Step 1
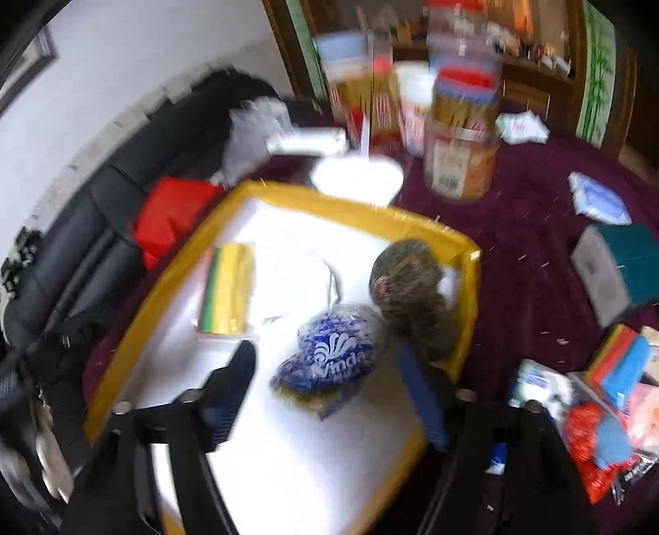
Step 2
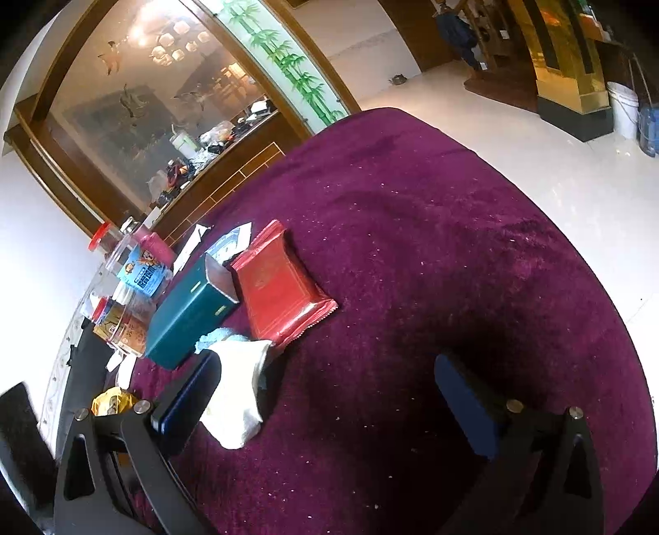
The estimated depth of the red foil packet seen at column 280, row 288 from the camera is 0.226 m.
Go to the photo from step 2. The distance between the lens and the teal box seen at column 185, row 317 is 0.257 m.
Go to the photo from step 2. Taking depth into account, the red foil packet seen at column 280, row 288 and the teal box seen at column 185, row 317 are 0.130 m apart.
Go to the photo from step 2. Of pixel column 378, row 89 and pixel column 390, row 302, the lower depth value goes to pixel column 390, row 302.
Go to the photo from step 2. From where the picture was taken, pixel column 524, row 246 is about 0.131 m away.
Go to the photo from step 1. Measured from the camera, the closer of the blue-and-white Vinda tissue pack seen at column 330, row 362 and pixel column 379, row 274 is the blue-and-white Vinda tissue pack seen at column 330, row 362.
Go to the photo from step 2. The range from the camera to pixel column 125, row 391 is 0.295 m.
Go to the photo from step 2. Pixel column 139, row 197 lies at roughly 1.229 m from the camera.
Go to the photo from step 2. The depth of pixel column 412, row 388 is 0.131 m.
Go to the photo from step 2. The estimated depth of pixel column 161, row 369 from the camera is 0.312 m.
